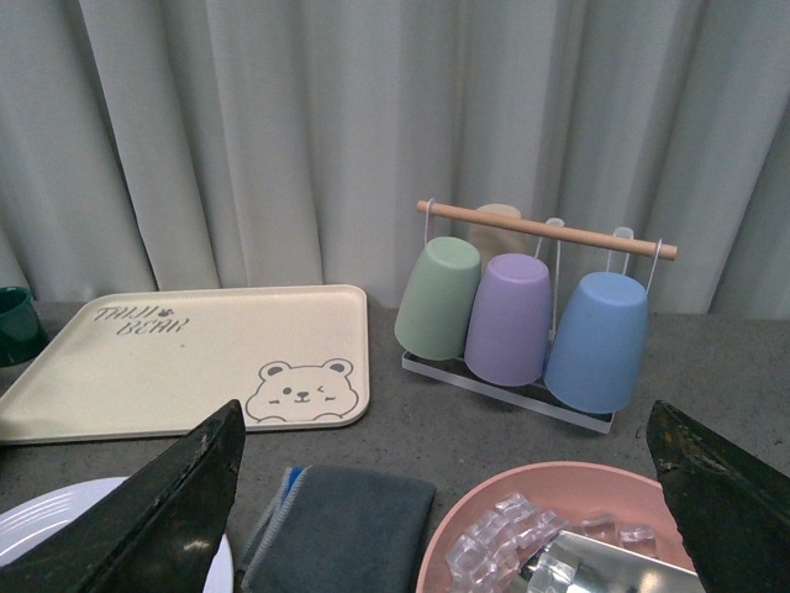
Prompt: Horizontally in the image, is the plate at x=29, y=524 on the left or the right of the cup rack at x=533, y=395?
Response: left

Prompt: Assess: does a 10 cm forward motion of the gripper take the fingertips past the plate at x=29, y=524?
Response: nope

